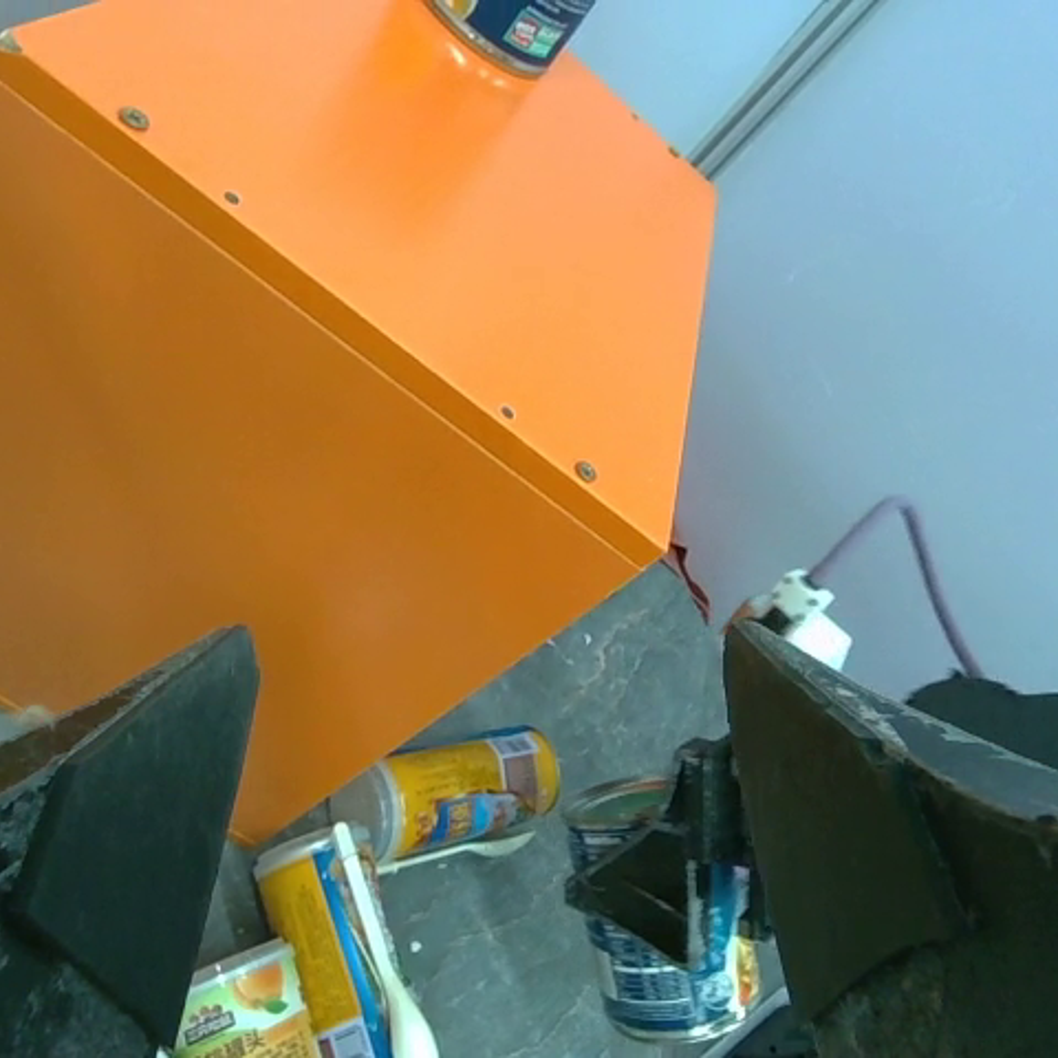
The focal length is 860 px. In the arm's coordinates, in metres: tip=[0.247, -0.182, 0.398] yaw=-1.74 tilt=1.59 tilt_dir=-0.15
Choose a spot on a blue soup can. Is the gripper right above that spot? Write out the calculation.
Blue soup can: at (657, 1001)
Spot straight below the gripper: (360, 740)
Error right in the image ≈ 0.260 m
Error up in the image ≈ 0.016 m (measured parallel to the ground, though from here the point appears below the landing spot)
Image right, in the arm's axes = (cos(yaw), sin(yaw)) = (cos(-1.74), sin(-1.74)) = (-0.168, -0.986)
Image up, in the arm's axes = (-sin(yaw), cos(yaw)) = (0.986, -0.168)
Move = error right × image right + error up × image up = 0.260 × (-0.168, -0.986) + 0.016 × (0.986, -0.168) = (-0.028, -0.259) m
Target = tip + move = (0.247, -0.182) + (-0.028, -0.259) = (0.219, -0.441) m
Length of the move = √((-0.028)² + (-0.259)²) = 0.261 m
Lined up (within 0.02 m)? 0.261 ≥ 0.02, so no
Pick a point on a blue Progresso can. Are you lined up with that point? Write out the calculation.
Blue Progresso can: at (521, 34)
Spot straight below the gripper: (360, 740)
Error right in the image ≈ 0.028 m
Error up in the image ≈ 0.364 m
Image right, in the arm's axes = (cos(yaw), sin(yaw)) = (cos(-1.74), sin(-1.74)) = (-0.168, -0.986)
Image up, in the arm's axes = (-sin(yaw), cos(yaw)) = (0.986, -0.168)
Move = error right × image right + error up × image up = 0.028 × (-0.168, -0.986) + 0.364 × (0.986, -0.168) = (0.354, -0.089) m
Target = tip + move = (0.247, -0.182) + (0.354, -0.089) = (0.601, -0.271) m
Length of the move = √(0.354² + (-0.089)²) = 0.365 m
Lined up (within 0.02 m)? 0.365 ≥ 0.02, so no
